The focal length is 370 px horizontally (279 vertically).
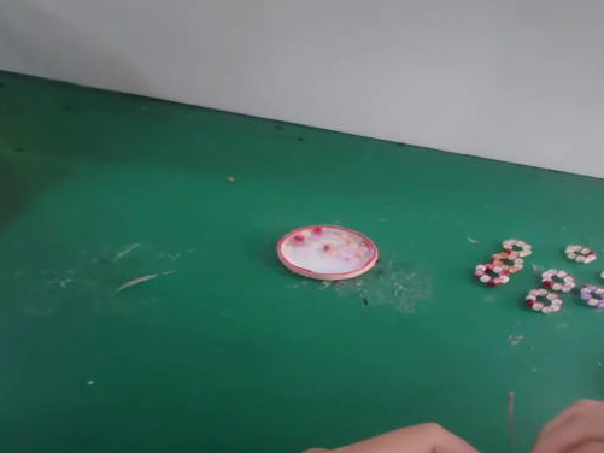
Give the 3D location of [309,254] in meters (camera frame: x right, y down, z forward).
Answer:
(0.006, 0.029, 0.309)

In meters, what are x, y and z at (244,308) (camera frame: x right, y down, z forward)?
(-0.038, 0.072, 0.264)

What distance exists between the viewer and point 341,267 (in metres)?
0.293

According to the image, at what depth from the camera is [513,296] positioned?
266mm

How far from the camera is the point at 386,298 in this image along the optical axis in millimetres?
270

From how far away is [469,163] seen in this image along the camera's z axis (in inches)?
18.85

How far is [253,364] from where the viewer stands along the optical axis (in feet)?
0.724

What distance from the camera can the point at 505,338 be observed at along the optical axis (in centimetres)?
22.7

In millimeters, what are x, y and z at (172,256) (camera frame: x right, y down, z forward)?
(-87, 33, 314)

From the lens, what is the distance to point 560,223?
36.9 centimetres

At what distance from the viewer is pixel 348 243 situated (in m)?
0.322

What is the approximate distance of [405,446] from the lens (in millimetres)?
113
